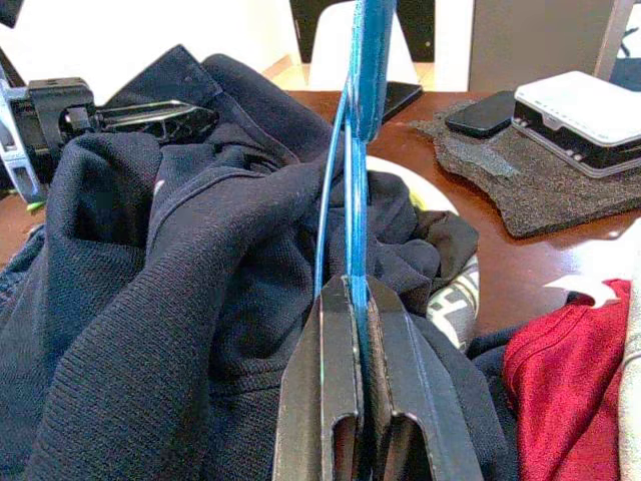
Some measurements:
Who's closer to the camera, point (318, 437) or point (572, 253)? point (318, 437)
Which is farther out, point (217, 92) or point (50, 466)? point (217, 92)
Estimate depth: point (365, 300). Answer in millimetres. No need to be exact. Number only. 92
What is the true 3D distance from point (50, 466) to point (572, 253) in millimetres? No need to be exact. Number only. 370
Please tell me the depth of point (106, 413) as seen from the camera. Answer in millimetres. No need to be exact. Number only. 87
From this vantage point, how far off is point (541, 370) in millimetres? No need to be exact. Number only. 177
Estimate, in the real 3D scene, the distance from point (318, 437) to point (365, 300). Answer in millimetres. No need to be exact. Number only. 36
